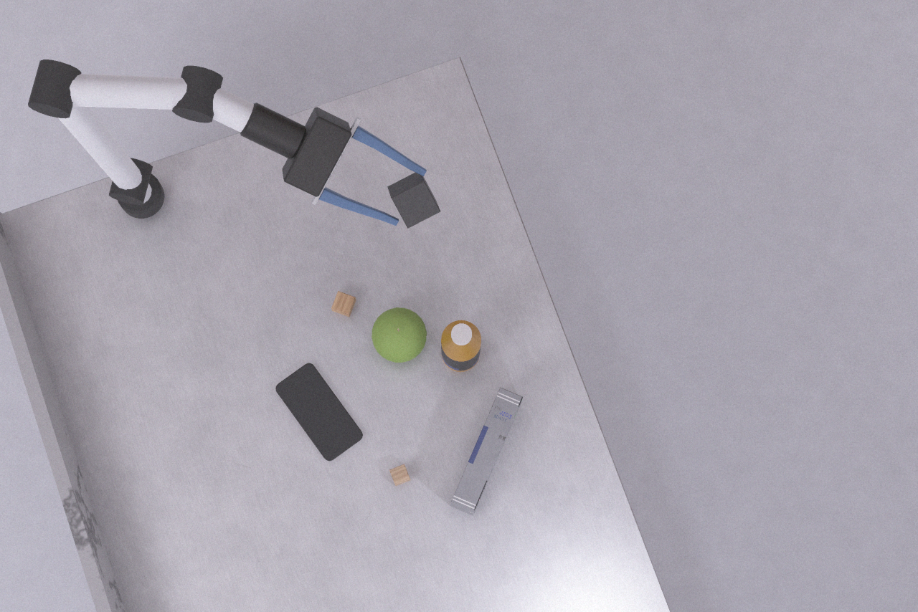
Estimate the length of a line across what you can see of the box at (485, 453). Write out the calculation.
Real size ~ 19.0 cm
Edge pixels: (461, 510), (512, 392)
Size in the image = sqrt((512 - 461)**2 + (510 - 392)**2) = 129 px
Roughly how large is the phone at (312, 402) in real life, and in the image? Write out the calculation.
Real size ~ 14.3 cm
Edge pixels: (292, 374), (346, 449)
Size in the image = sqrt((346 - 292)**2 + (449 - 374)**2) = 92 px
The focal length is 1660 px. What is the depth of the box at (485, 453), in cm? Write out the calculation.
Depth = focal length * real size / size in the image = 1660 * 19.0 / 129 = 244.5 cm
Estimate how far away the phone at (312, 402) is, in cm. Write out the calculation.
Depth = focal length * real size / size in the image = 1660 * 14.3 / 92 = 258.0 cm
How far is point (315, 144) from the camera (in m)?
2.17
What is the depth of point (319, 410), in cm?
253.3
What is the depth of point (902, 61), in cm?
350.6
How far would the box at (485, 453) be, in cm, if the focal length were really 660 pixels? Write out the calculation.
Depth = focal length * real size / size in the image = 660 * 19.0 / 129 = 97.2 cm
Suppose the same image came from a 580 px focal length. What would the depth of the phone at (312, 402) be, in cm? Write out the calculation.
Depth = focal length * real size / size in the image = 580 * 14.3 / 92 = 90.2 cm
